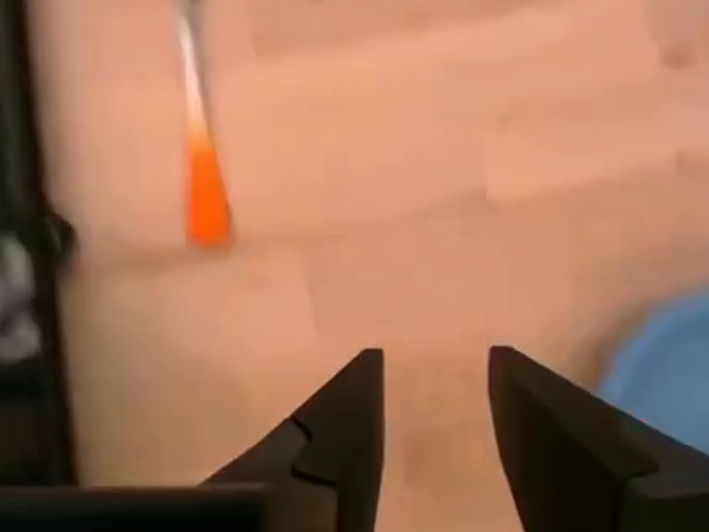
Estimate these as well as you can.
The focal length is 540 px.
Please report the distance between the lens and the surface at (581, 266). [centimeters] 26.0 centimeters
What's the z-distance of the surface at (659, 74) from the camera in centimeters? 26.6 centimeters
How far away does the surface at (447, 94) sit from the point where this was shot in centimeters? 27.4 centimeters
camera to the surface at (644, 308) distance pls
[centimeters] 25.5 centimeters
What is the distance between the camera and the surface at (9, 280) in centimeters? 25.3 centimeters
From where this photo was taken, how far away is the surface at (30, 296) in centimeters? 25.4 centimeters
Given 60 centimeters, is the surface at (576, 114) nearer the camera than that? Yep
